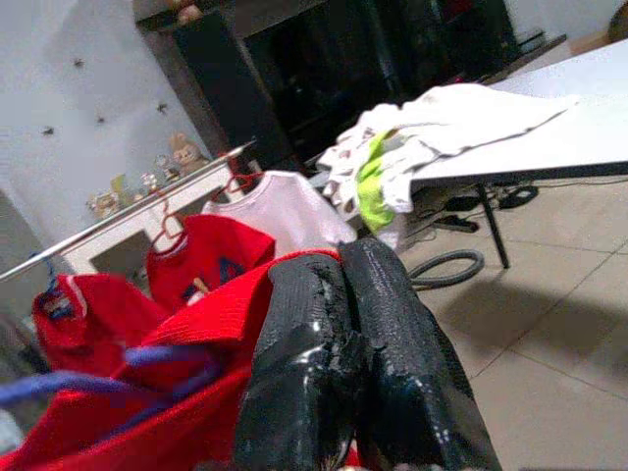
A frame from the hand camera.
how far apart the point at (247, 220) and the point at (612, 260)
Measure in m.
Approximately 1.112 meters.
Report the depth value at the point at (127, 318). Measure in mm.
Approximately 878 millimeters.
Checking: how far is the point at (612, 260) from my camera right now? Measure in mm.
Approximately 1196 millimeters.
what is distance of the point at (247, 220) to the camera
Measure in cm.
Approximately 108.2 centimeters.
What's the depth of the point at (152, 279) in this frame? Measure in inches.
Approximately 42.0 inches.
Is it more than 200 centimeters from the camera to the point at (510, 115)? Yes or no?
No.
